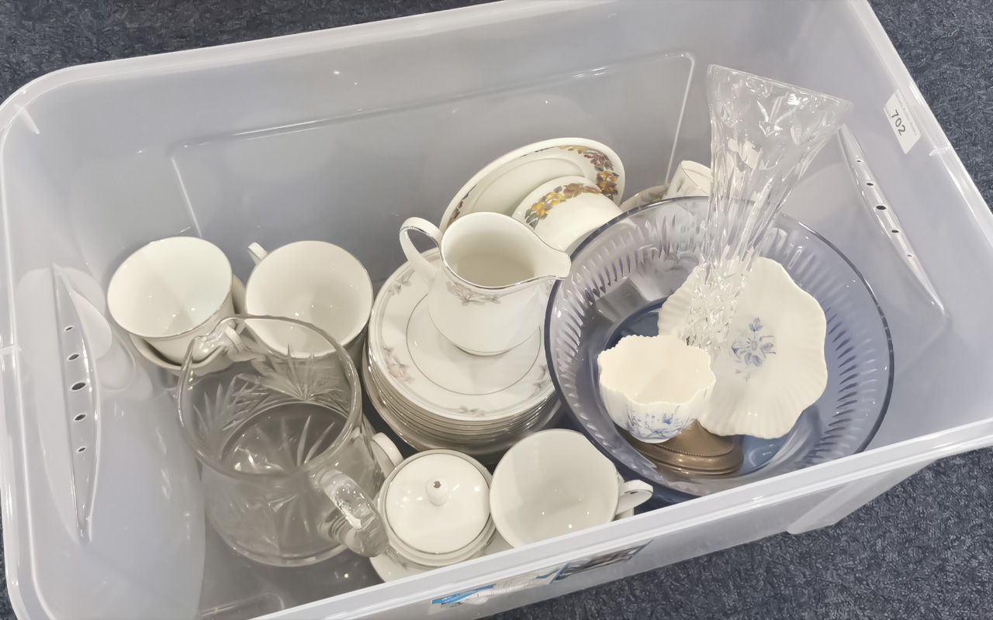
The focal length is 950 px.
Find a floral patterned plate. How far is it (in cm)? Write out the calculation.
Location: (449, 439)
Endpoints: (378, 411), (550, 424)
Apparent size = √((550 - 378)² + (424 - 411)²) = 172 px
Actual size ≈ 12.6 cm
Depth = focal length · actual size / apparent size = 950 · 12.6 / 172 = 69.6 cm
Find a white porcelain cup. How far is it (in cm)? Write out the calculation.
Location: (557, 488)
Endpoints: (489, 494), (648, 484)
Apparent size = √((648 - 489)² + (494 - 484)²) = 159 px
Actual size ≈ 11.0 cm
Depth = focal length · actual size / apparent size = 950 · 11.0 / 159 = 65.7 cm
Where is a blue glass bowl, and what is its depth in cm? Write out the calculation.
Location: (646, 284)
Endpoints: (551, 296), (890, 388)
Apparent size = √((890 - 551)² + (388 - 296)²) = 351 px
Actual size ≈ 24.0 cm
Depth = focal length · actual size / apparent size = 950 · 24.0 / 351 = 65.0 cm
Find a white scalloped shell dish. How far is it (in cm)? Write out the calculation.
Location: (759, 354)
Endpoints: (758, 259), (763, 438)
Apparent size = √((763 - 758)² + (438 - 259)²) = 179 px
Actual size ≈ 12.2 cm
Depth = focal length · actual size / apparent size = 950 · 12.2 / 179 = 64.7 cm
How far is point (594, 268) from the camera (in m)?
0.668
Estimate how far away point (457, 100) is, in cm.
70.9
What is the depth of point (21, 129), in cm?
62.6
